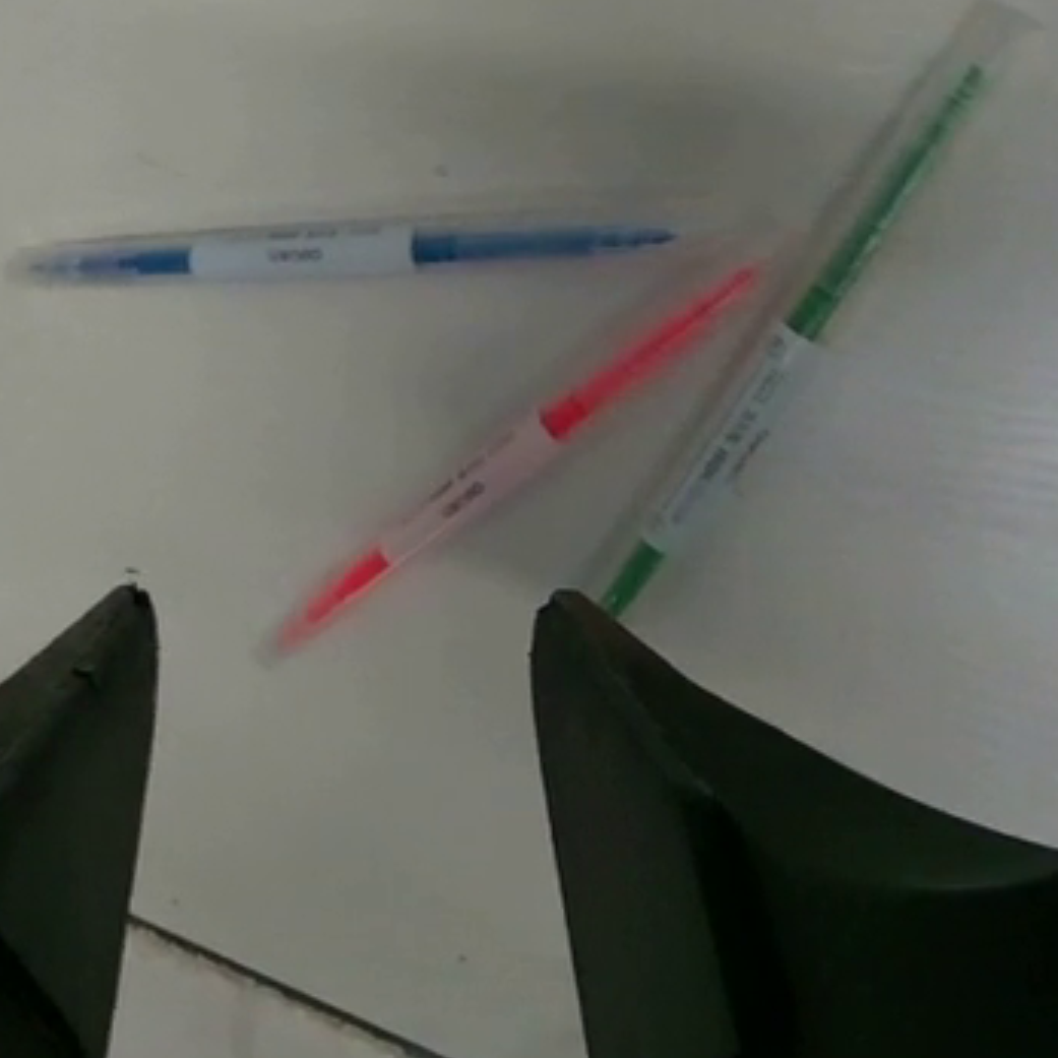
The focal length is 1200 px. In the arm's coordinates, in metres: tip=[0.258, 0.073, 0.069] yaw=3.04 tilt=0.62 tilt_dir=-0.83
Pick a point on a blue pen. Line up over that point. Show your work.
Blue pen: pixel (306, 251)
Going straight down, the gripper lands at: (566, 375)
Error right in the image: about -0.052 m
Error up in the image: about 0.016 m
Image right, in the arm's axes = (cos(yaw), sin(yaw)) = (cos(3.04), sin(3.04)) = (-0.995, 0.101)
Image up, in the arm's axes = (-sin(yaw), cos(yaw)) = (-0.101, -0.995)
Move = error right * image right + error up * image up = -0.052 * (-0.995, 0.101) + 0.016 * (-0.101, -0.995) = (0.050, -0.021) m
Goal = tip + move = (0.258, 0.073) + (0.050, -0.021) = (0.308, 0.052) m
Distance to move = sqrt(0.050^2 + (-0.021)^2) = 0.054 m
Lined up to begin with (within 0.02 m)? 0.054 >= 0.02, so no
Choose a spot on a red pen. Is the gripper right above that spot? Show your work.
Red pen: pixel (522, 449)
Going straight down, the gripper lands at: (566, 375)
Error right in the image: about -0.007 m
Error up in the image: about -0.017 m
Image right, in the arm's axes = (cos(yaw), sin(yaw)) = (cos(3.04), sin(3.04)) = (-0.995, 0.101)
Image up, in the arm's axes = (-sin(yaw), cos(yaw)) = (-0.101, -0.995)
Move = error right * image right + error up * image up = -0.007 * (-0.995, 0.101) + (-0.017) * (-0.101, -0.995) = (0.009, 0.016) m
Goal = tip + move = (0.258, 0.073) + (0.009, 0.016) = (0.267, 0.089) m
Distance to move = sqrt(0.009^2 + 0.016^2) = 0.018 m
Lined up (within 0.02 m)? 0.018 < 0.02, so yes
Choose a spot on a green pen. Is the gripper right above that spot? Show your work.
Green pen: pixel (958, 77)
Going straight down, the gripper lands at: (566, 375)
Error right in the image: about 0.054 m
Error up in the image: about 0.056 m
Image right, in the arm's axes = (cos(yaw), sin(yaw)) = (cos(3.04), sin(3.04)) = (-0.995, 0.101)
Image up, in the arm's axes = (-sin(yaw), cos(yaw)) = (-0.101, -0.995)
Move = error right * image right + error up * image up = 0.054 * (-0.995, 0.101) + 0.056 * (-0.101, -0.995) = (-0.059, -0.050) m
Goal = tip + move = (0.258, 0.073) + (-0.059, -0.050) = (0.199, 0.023) m
Distance to move = sqrt((-0.059)^2 + (-0.050)^2) = 0.077 m
Lined up (within 0.02 m)? 0.077 >= 0.02, so no
